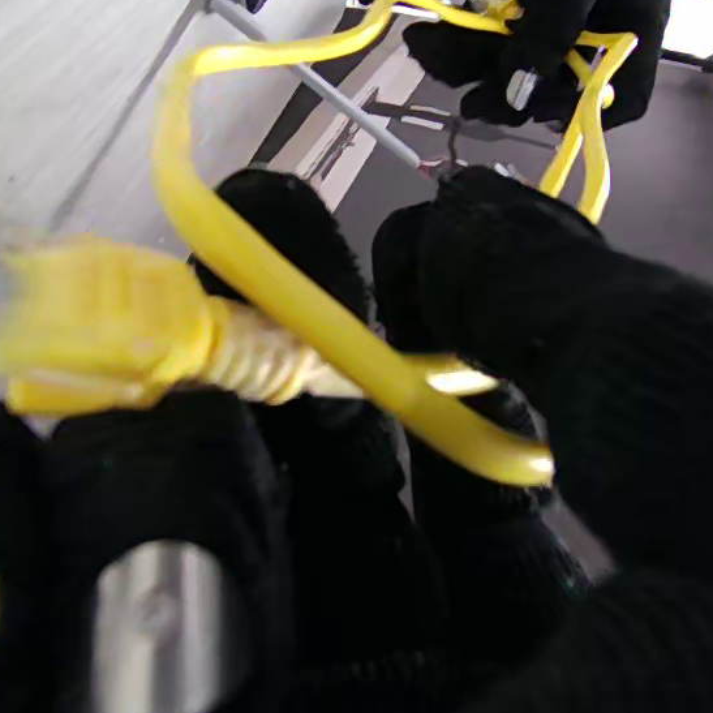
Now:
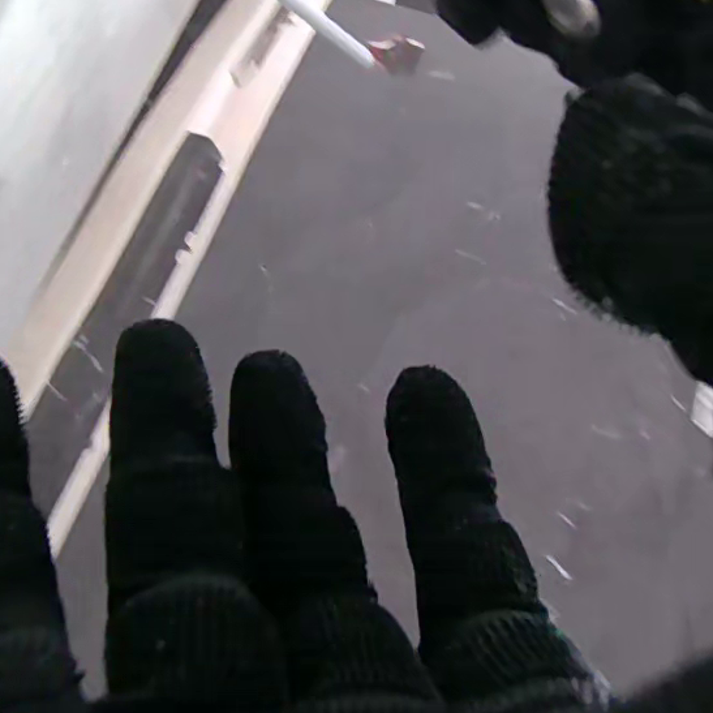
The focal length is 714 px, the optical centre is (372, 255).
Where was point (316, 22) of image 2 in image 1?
[378, 135]
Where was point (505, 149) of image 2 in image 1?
hidden
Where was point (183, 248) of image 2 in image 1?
hidden
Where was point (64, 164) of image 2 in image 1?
[160, 244]
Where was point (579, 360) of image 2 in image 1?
hidden
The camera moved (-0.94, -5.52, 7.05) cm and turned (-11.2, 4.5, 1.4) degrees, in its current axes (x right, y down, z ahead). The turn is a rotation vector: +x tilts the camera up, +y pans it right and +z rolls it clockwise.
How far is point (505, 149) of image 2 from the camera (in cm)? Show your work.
Match in image 1: hidden, so can't triangulate
Depth: about 69.5 cm
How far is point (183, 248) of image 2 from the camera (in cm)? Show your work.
Match in image 1: hidden, so can't triangulate
Depth: about 57.8 cm
